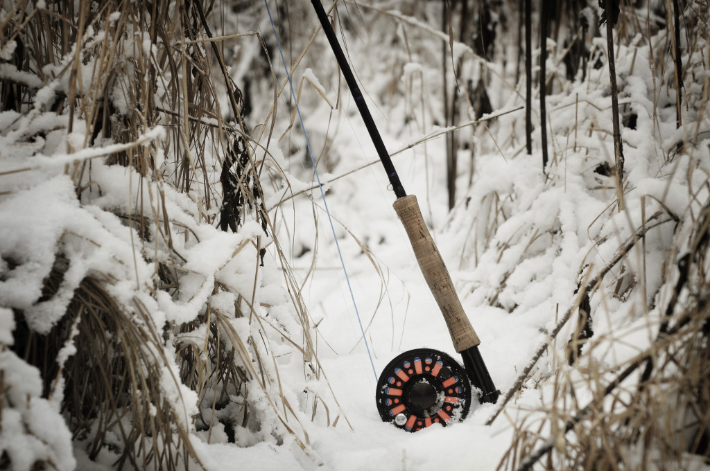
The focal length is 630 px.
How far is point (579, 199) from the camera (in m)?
0.821
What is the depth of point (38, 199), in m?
0.493
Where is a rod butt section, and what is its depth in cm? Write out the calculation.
Location: (480, 375)
Edges: (466, 348), (494, 403)
Size in pixels = √((494 - 466)² + (403 - 348)²) = 62 px
Actual size ≈ 6.2 cm
Distance from the camera = focal length · actual size / size in pixels = 630 · 6.2 / 62 = 63.0 cm
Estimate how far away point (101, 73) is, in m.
0.532
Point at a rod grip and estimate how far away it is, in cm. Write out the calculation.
Location: (435, 273)
Edges: (403, 197), (469, 348)
Size in pixels = √((469 - 403)² + (348 - 197)²) = 165 px
Actual size ≈ 17.3 cm
Distance from the camera = focal length · actual size / size in pixels = 630 · 17.3 / 165 = 66.1 cm
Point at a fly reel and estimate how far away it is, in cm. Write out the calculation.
Location: (423, 390)
Edges: (376, 395), (470, 386)
Size in pixels = √((470 - 376)² + (395 - 386)²) = 94 px
Actual size ≈ 9.8 cm
Distance from the camera = focal length · actual size / size in pixels = 630 · 9.8 / 94 = 65.7 cm
